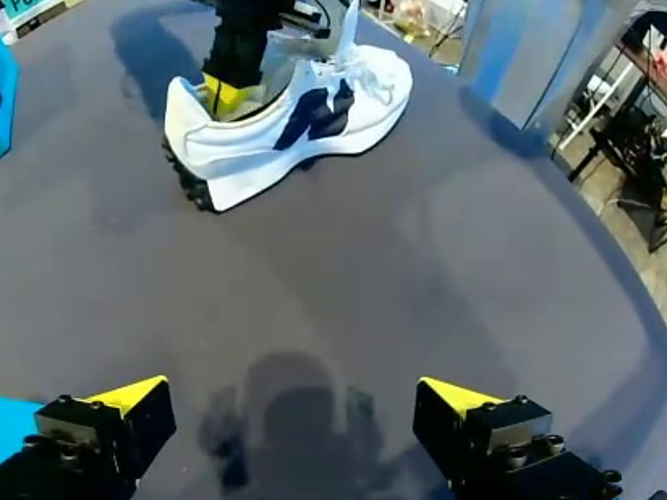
### Tell me: the surface at [63, 232] or the surface at [65, 16], which is nearer the camera?
the surface at [63, 232]

### Tell me: the surface at [67, 23] or the surface at [297, 209], which is nearer the camera?
the surface at [297, 209]

### Tell me: the surface at [546, 288] or the surface at [457, 178], which is nearer the camera?
the surface at [546, 288]

### Would the surface at [337, 199] be more than 0.6 m from the camera in this shot?
no

### distance from the surface at [337, 199] to the surface at [65, 16]?
1.000 m

